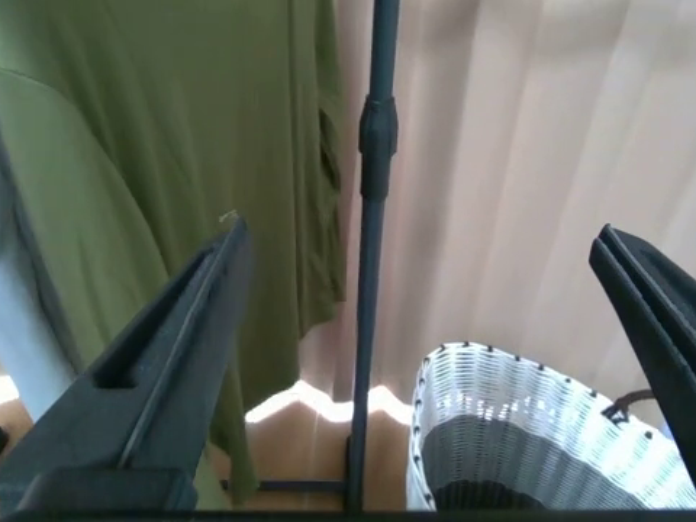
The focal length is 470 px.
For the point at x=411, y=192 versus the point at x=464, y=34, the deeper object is the point at x=411, y=192.
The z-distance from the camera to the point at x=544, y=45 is 60.2 cm.
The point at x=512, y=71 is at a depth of 62.3 cm.
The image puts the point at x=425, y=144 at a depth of 68.8 cm.
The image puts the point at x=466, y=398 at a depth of 72.8 cm.
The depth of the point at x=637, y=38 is 60.5 cm.
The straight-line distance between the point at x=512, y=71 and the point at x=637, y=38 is 17.6 cm.
